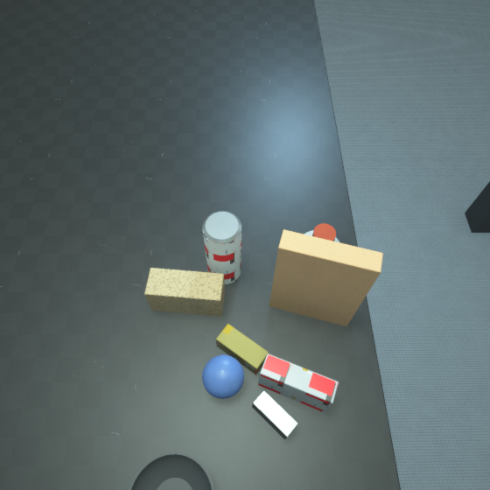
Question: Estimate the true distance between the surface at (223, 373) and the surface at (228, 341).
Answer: 2.1in

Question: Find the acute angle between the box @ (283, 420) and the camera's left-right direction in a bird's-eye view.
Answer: 43°

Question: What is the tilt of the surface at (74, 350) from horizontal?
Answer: 0°

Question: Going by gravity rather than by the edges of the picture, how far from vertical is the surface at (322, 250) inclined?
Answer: 90°

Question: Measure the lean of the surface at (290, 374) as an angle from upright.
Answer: 90°

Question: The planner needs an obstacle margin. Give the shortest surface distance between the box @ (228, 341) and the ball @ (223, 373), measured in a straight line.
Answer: 0.2in

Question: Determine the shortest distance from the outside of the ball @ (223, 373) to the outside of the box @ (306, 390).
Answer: 0.8in

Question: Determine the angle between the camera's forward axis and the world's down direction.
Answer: 31°

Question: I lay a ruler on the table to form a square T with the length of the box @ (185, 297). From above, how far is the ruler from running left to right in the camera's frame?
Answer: 86°

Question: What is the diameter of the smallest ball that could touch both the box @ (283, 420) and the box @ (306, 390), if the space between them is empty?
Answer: 0.4in

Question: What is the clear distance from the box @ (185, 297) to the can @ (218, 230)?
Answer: 0.4in

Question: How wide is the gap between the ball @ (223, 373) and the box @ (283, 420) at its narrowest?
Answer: 0.9in

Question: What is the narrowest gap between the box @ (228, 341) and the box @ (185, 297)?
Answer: 1.0in

